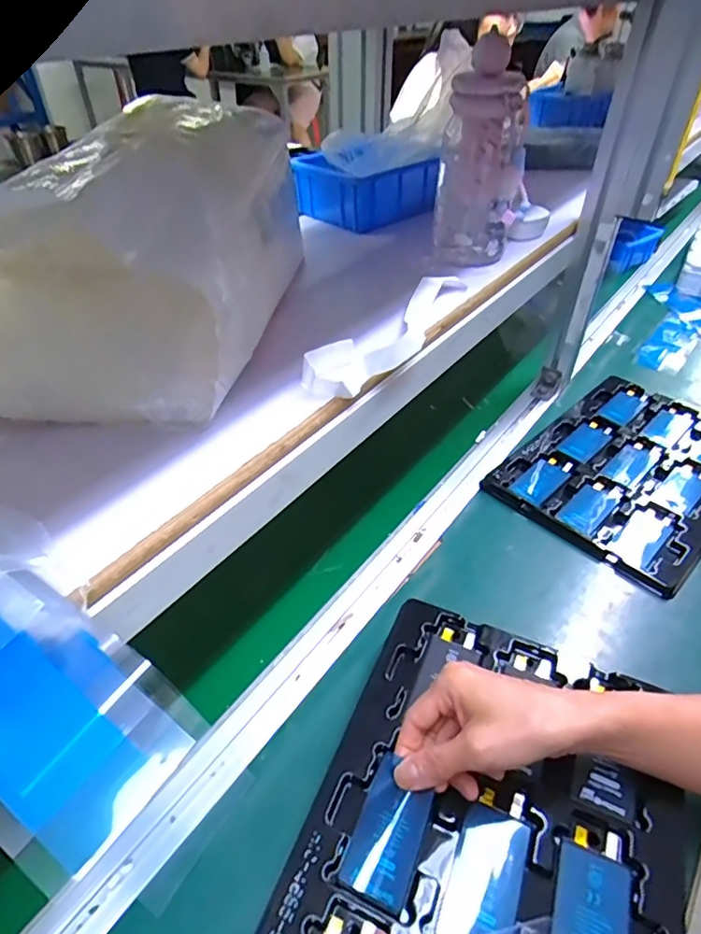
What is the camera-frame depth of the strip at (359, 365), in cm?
46.9
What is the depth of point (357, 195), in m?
0.672
